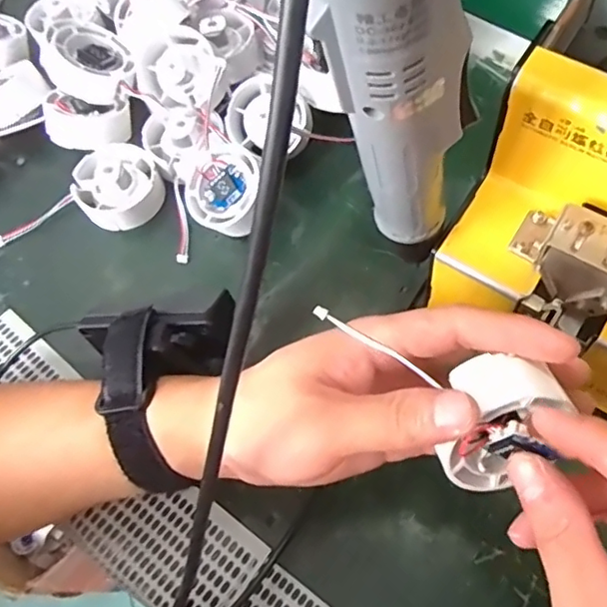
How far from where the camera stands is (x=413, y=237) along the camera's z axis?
26.6cm

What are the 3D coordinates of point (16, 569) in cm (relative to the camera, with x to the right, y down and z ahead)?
(-40.9, 38.2, 91.0)

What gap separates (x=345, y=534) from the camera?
0.304 metres

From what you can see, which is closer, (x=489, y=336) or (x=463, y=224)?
(x=489, y=336)

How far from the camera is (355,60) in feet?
0.525

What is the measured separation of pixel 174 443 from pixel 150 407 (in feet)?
0.062

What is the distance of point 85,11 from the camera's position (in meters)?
0.473

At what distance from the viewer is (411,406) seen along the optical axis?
209 millimetres

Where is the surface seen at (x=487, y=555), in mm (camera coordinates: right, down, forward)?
(94, 126, 292)

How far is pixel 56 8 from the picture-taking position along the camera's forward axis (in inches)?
18.23

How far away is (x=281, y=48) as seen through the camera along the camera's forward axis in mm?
117

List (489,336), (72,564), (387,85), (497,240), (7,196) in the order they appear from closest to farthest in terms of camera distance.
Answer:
1. (387,85)
2. (489,336)
3. (497,240)
4. (7,196)
5. (72,564)

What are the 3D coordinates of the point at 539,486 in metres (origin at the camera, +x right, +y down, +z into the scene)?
(0.082, 0.063, 0.198)

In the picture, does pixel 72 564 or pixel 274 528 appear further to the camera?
pixel 72 564

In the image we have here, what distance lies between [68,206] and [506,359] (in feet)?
1.044

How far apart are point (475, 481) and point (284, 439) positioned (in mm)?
78

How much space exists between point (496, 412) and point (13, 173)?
38.9 centimetres

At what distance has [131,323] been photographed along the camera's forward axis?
0.913 feet

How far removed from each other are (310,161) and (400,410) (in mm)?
243

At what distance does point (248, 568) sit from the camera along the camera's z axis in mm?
301

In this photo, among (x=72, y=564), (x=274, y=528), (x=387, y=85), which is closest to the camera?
(x=387, y=85)

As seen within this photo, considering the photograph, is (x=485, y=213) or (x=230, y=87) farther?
(x=230, y=87)

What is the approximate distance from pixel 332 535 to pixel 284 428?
4.54 inches
